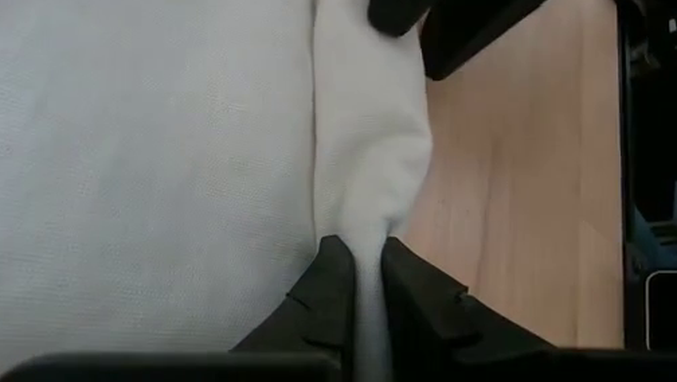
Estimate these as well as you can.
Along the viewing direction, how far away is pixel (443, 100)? 0.147 m.
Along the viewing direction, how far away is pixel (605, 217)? 0.207 m.
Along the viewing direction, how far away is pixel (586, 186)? 0.201 m.
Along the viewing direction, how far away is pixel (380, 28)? 0.115 m.
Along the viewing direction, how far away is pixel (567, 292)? 0.176 m.
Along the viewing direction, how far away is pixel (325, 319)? 0.065 m.
